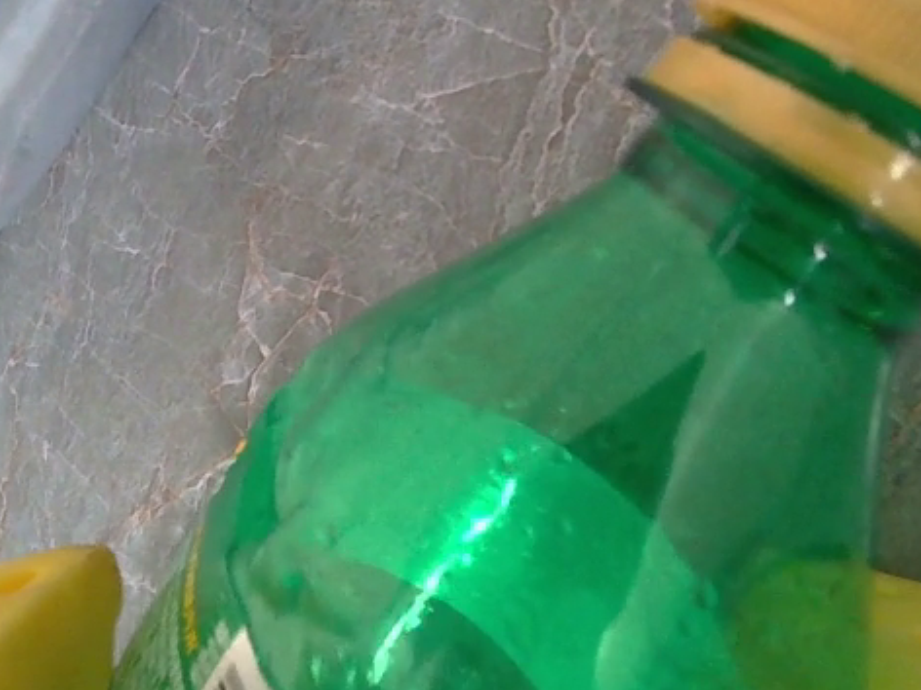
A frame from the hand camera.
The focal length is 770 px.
Operator: What's the left-right, up-down, front-back correction to get the jaws on the green bottle? Round it.
Robot: 1 cm right, 3 cm up, 2 cm back
